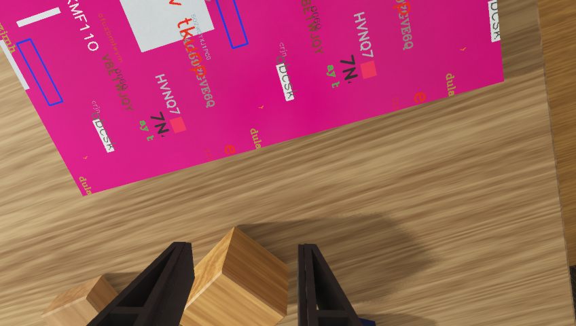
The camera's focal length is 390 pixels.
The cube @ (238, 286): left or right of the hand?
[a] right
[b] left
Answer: [b] left
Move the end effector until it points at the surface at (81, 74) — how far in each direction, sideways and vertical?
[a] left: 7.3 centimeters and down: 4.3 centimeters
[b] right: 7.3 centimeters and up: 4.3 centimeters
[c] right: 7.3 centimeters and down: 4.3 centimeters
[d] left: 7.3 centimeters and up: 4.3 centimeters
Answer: [d] left: 7.3 centimeters and up: 4.3 centimeters
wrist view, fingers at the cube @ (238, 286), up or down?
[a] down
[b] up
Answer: [a] down
